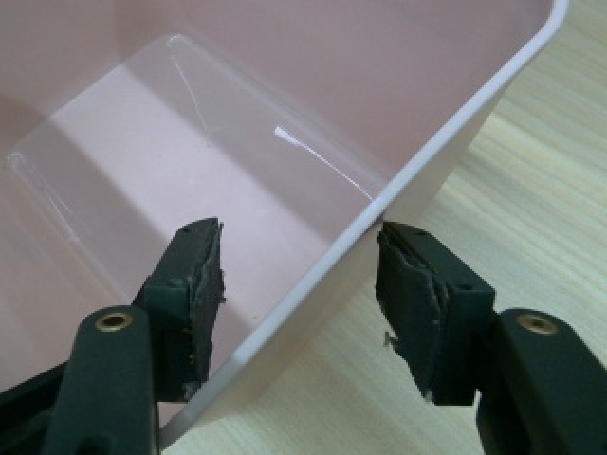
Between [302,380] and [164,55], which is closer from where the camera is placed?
[302,380]

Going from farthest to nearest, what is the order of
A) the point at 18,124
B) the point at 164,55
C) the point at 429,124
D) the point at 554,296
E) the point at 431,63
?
the point at 164,55
the point at 18,124
the point at 554,296
the point at 429,124
the point at 431,63

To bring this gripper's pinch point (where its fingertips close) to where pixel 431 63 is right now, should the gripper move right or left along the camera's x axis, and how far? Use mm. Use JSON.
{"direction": "right", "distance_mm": 50}

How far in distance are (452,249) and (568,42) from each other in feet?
0.519

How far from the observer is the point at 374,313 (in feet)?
0.651

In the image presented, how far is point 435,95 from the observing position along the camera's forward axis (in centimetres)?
17.1

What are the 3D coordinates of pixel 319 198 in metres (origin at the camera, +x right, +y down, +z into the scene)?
(0.008, -0.016, 0.220)

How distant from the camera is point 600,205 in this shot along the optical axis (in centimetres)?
22.1

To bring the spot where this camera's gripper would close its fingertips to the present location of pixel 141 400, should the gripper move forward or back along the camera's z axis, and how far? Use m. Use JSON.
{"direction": "back", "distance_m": 0.062}

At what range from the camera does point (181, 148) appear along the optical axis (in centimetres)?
23.3

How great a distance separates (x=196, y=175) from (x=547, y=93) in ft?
0.674

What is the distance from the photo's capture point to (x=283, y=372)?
187 millimetres

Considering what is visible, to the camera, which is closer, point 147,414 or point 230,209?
point 147,414

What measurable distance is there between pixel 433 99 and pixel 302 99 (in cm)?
8.6

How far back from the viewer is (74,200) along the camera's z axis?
22.1 centimetres

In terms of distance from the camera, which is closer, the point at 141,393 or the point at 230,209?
the point at 141,393

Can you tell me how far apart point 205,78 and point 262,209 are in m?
0.098

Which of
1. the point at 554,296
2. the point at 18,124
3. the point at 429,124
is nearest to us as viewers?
the point at 429,124

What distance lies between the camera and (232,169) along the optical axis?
227 mm

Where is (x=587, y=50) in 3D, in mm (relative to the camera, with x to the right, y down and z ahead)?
(168, -106, 262)

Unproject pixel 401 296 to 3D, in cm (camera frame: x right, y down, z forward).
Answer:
(2.0, 1.4, 8.7)

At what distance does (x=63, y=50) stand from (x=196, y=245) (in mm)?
207

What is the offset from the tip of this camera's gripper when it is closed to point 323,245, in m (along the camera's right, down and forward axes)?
(0.012, 0.003, 0.098)

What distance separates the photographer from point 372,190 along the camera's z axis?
0.728ft

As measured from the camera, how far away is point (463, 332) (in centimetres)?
7.3

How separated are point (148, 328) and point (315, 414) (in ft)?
0.450

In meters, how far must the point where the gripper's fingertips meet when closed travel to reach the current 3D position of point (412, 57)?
0.102
